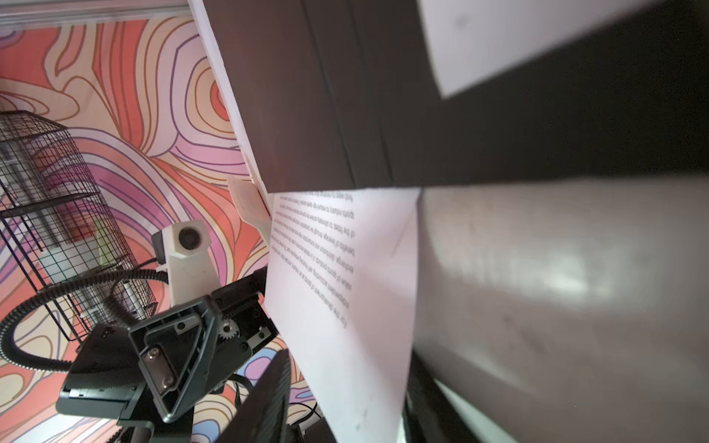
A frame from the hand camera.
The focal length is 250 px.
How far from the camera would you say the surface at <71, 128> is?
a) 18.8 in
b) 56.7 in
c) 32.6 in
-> a)
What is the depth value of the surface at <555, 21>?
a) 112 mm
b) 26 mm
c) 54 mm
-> b)
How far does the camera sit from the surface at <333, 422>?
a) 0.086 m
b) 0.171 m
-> a)
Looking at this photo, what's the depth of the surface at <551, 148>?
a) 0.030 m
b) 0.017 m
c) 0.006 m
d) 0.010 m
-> a)
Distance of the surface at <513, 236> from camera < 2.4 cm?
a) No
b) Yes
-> a)
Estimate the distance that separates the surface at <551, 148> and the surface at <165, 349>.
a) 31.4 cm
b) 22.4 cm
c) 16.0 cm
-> b)
